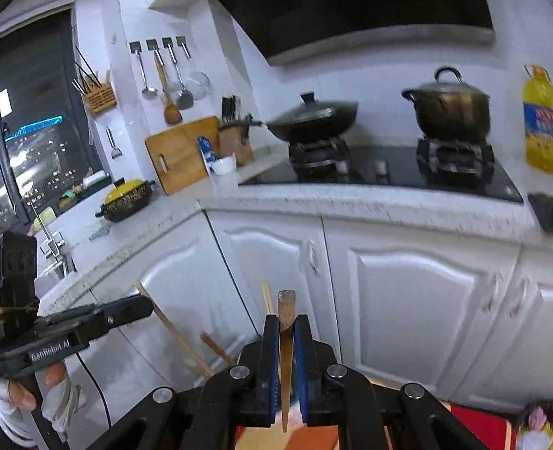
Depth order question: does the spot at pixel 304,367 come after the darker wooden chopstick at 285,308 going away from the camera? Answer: No
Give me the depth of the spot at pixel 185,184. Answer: The depth is 105.5 centimetres.
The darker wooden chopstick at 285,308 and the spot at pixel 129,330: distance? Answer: I'd say 75.6 centimetres.
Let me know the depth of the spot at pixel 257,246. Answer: Looks like 76.3 centimetres.
